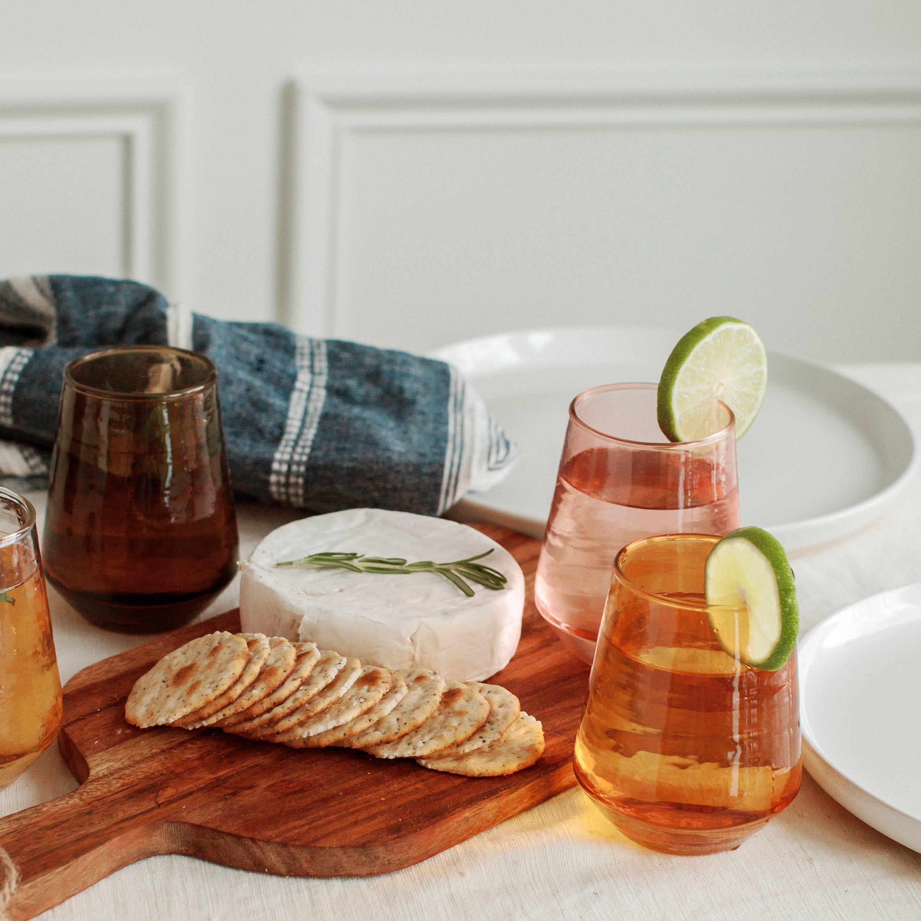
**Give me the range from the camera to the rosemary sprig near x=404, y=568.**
88.2 cm

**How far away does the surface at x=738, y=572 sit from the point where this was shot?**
72.3 cm

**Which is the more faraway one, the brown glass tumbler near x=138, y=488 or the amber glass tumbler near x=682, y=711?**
the brown glass tumbler

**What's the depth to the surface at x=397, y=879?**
76.7 cm

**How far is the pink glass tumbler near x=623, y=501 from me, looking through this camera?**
85.4 cm

